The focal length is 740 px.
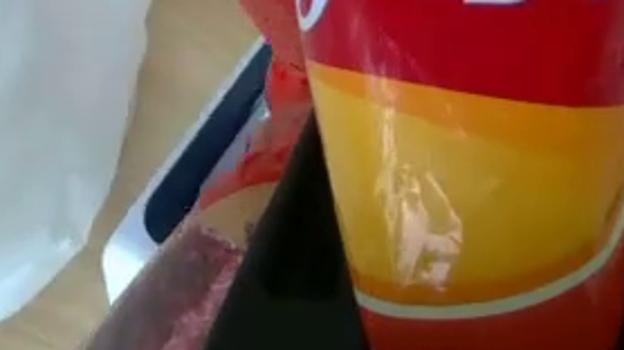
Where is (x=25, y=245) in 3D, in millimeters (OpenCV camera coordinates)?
(-88, 21, 244)

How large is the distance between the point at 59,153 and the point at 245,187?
0.467 ft

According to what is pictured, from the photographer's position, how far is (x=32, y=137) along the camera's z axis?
23.2cm

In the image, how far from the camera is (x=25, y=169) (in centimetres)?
23.3

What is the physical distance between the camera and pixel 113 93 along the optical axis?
0.834 ft

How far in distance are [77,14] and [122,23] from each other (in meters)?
0.021

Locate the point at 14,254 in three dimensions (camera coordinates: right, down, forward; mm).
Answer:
(-91, 24, 243)

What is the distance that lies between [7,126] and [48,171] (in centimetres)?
2.0

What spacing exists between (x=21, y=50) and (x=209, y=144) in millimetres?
60

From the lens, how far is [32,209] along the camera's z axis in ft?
0.786

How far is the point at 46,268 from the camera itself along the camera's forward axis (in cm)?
25.5

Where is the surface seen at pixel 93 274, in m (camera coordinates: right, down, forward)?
(-0.077, 0.035, 0.278)

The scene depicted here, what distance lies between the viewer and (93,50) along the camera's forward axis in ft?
0.799

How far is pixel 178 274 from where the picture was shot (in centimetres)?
11.1

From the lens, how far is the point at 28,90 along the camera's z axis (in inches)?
8.94

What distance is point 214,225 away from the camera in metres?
0.112
